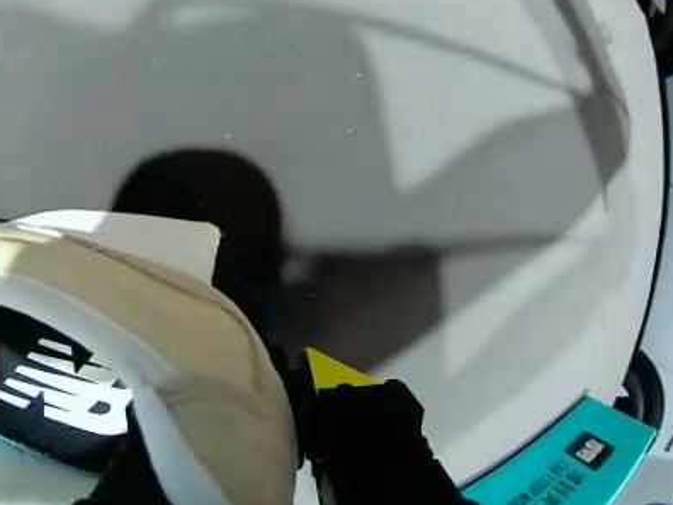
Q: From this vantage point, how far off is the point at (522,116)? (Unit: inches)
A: Roughly 8.3 in
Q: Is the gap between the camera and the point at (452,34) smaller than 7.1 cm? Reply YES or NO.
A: NO
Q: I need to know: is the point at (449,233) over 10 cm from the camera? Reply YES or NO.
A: YES
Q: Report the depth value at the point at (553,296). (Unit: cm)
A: Roughly 27.1 cm
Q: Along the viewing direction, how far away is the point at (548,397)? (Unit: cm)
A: Roughly 32.2 cm
